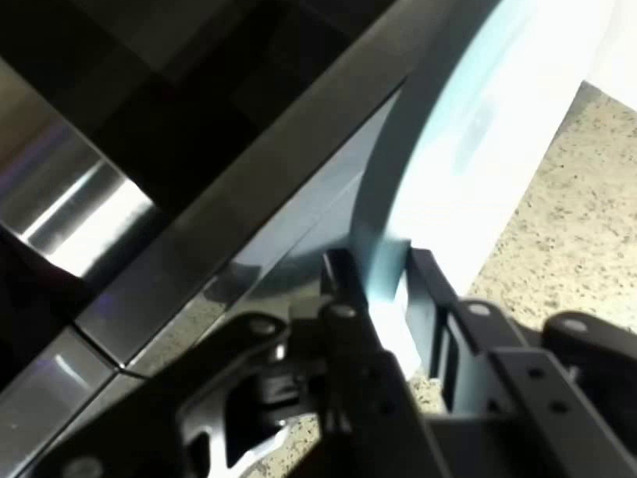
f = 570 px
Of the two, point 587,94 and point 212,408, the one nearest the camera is point 212,408.
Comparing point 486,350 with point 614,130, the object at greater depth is point 614,130.
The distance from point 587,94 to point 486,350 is 534mm.
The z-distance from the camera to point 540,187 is 543mm.
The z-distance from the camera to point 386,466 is 76mm.
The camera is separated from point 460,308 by 134mm.
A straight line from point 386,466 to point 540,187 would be 512mm long.
